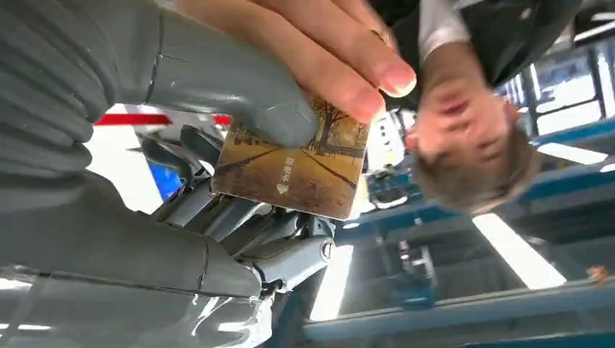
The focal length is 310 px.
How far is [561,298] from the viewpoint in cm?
209.3
